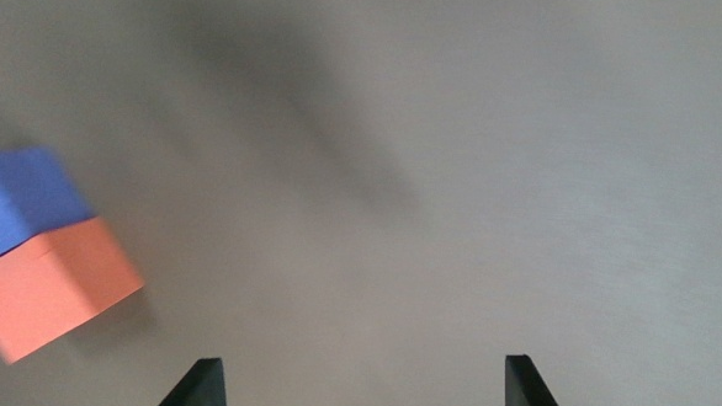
Query: If the light blue block at (42, 201) switched sides relative to the gripper, would it end up on the camera's right?
Result: yes
Query: Pushing the orange block at (72, 271) from its right side in the image, would it travel toward the edge or the middle of the photo?
Result: the edge
Query: If this photo were printed mirror-reversed across a two-page spread, which page would the orange block at (72, 271) be on, left or right?
Result: right
Query: Suppose the wrist-camera picture is spun 180 degrees. Of the orange block at (72, 271) or the light blue block at (42, 201), which ends up closer to the image's bottom?
Result: the light blue block
